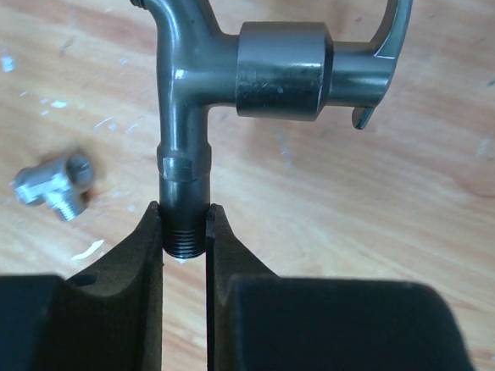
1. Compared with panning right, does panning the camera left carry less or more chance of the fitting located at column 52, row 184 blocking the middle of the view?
more
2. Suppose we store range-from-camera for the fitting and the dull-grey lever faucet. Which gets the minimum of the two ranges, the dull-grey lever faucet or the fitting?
the dull-grey lever faucet
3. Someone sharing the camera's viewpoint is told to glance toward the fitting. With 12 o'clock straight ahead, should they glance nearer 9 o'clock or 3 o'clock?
9 o'clock
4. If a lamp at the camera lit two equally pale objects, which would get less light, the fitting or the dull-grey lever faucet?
the fitting
